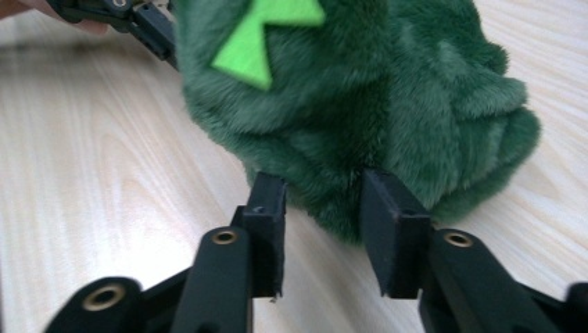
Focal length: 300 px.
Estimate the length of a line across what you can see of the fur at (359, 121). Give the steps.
True span ≈ 13.9 cm
Edges: (194, 121), (538, 121)
Span in the image = 538 - 194 = 344 px
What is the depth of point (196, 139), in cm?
18.3
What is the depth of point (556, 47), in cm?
19.5
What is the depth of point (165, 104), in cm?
20.3
